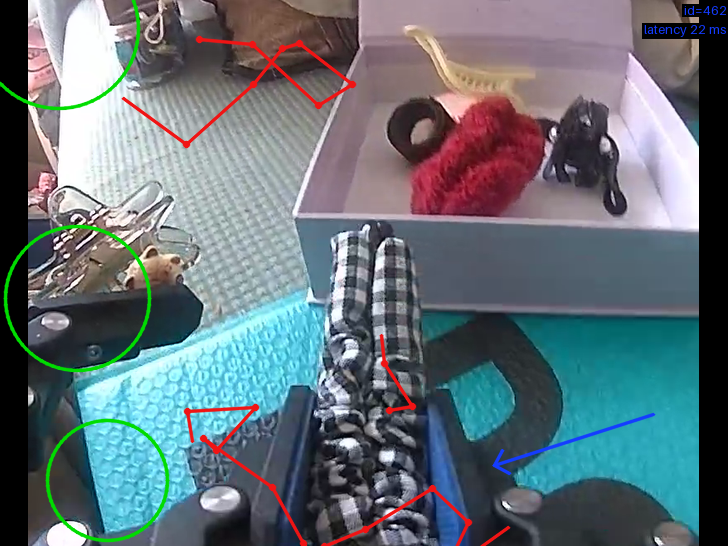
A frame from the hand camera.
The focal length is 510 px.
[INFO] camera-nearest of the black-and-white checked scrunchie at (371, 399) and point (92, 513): The black-and-white checked scrunchie at (371, 399).
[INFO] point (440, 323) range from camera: 26.2 cm.
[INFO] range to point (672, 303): 23.6 cm.
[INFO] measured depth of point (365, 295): 12.9 cm.
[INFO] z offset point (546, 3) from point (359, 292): 22.0 cm.
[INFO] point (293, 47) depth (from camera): 47.2 cm.
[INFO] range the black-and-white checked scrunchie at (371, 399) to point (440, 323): 15.4 cm.
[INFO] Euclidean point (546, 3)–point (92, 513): 45.7 cm.
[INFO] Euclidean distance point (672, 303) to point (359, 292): 19.8 cm.
